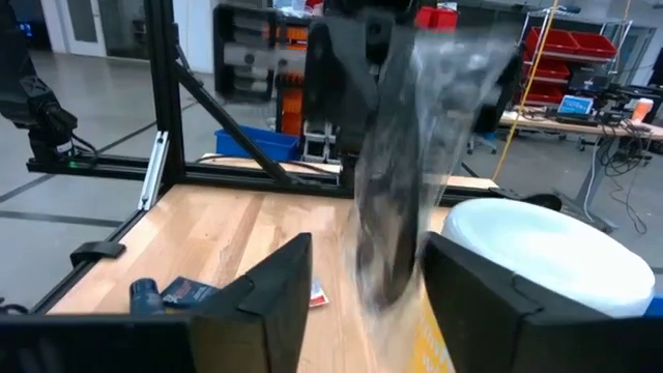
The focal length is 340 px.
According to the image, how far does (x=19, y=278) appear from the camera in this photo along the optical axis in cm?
151.2

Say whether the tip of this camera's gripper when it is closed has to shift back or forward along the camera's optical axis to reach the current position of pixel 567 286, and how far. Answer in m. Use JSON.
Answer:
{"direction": "forward", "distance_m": 0.049}

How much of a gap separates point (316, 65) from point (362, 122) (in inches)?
2.49

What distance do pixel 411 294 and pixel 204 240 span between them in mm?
467

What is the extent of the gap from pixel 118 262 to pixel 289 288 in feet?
1.55

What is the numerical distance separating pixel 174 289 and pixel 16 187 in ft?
8.66

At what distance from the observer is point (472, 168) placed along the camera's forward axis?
334.2 cm

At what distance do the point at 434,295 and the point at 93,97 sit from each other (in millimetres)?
5069

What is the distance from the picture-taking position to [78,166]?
661 mm

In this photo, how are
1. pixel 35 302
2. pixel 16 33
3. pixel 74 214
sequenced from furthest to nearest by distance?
pixel 74 214 → pixel 16 33 → pixel 35 302

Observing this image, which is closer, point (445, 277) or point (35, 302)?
point (445, 277)

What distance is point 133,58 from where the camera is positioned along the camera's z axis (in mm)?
5477

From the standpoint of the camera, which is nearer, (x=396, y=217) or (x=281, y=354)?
(x=281, y=354)

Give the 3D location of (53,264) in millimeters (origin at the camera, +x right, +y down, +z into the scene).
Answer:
(-1365, 374, 1620)

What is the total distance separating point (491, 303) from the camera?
2.61 inches

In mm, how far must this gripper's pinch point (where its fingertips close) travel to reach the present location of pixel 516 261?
105

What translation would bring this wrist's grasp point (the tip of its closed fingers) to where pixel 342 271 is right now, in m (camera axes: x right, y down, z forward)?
(0.003, 0.102, 0.372)

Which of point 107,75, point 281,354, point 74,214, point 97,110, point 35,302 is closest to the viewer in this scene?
point 281,354

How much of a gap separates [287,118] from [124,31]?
14.163 ft

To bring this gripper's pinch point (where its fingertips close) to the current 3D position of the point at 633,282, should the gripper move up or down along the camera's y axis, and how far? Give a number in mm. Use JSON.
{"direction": "down", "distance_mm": 28}

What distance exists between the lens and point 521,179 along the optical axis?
10.368ft

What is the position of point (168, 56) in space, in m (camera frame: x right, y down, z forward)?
(-0.283, -0.226, 0.572)

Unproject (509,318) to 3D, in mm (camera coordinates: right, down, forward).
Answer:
(32, 24, 61)

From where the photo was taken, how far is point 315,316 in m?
0.40

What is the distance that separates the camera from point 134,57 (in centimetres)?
543.7

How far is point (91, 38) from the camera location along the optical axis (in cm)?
512.9

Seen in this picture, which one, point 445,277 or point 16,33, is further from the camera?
point 16,33
